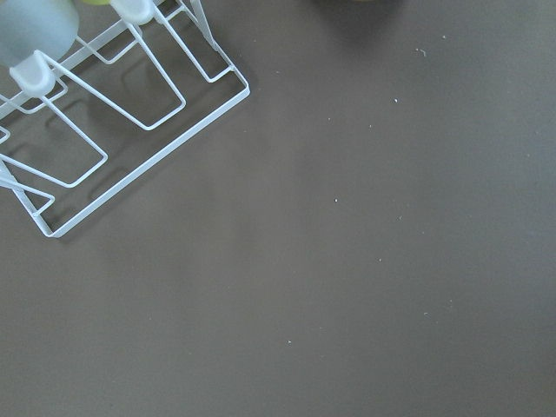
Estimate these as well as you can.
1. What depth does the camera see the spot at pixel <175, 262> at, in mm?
~367 millimeters
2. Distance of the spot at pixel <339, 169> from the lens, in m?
~0.375 meters
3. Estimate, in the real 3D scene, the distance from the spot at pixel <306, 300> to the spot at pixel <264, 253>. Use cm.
~5.6 centimeters
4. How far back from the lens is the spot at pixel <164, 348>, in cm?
~35.8 centimeters
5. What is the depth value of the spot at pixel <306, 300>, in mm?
~361 millimeters
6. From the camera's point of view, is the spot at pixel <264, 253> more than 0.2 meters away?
yep
